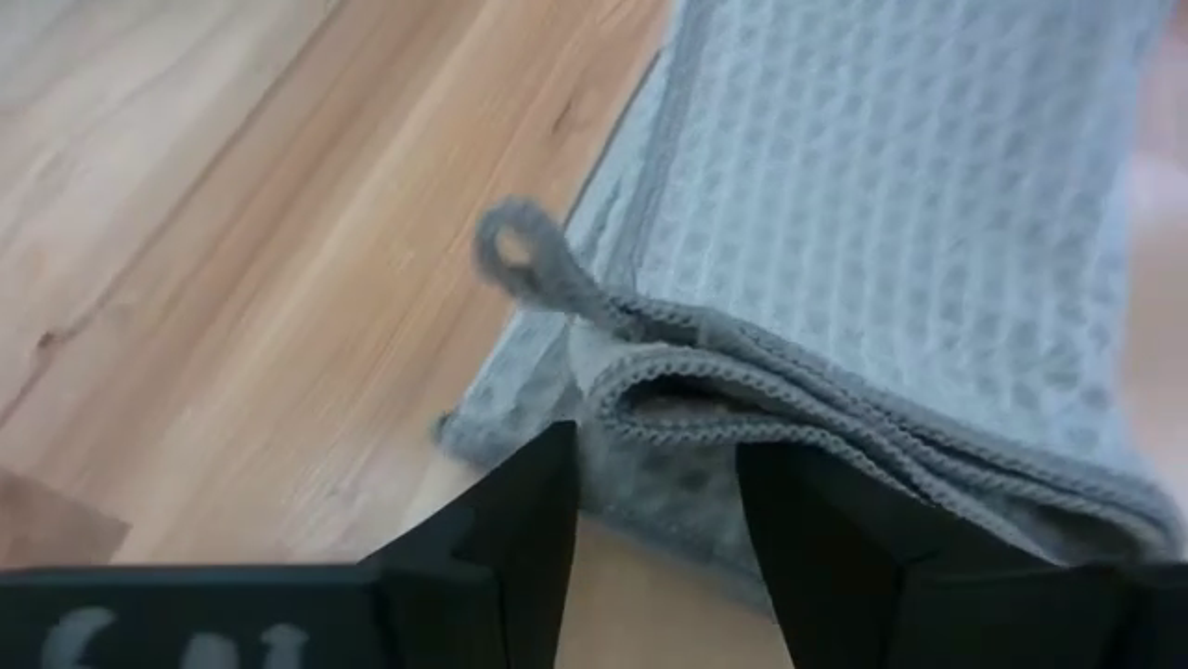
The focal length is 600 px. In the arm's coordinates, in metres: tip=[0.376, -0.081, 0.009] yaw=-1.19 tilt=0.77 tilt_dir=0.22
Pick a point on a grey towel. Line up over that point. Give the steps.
Grey towel: at (836, 287)
Where the gripper would land: (654, 445)
Error right in the image ≈ 0.045 m
Error up in the image ≈ 0.039 m
Image right, in the arm's axes = (cos(yaw), sin(yaw)) = (cos(-1.19), sin(-1.19)) = (0.372, -0.928)
Image up, in the arm's axes = (-sin(yaw), cos(yaw)) = (0.928, 0.372)
Move = error right * image right + error up * image up = 0.045 * (0.372, -0.928) + 0.039 * (0.928, 0.372) = (0.053, -0.027) m
Target = tip + move = (0.376, -0.081) + (0.053, -0.027) = (0.429, -0.108) m
Distance to move = sqrt(0.053^2 + (-0.027)^2) = 0.059 m
Lined up before the move (within 0.02 m)? 0.059 >= 0.02, so no
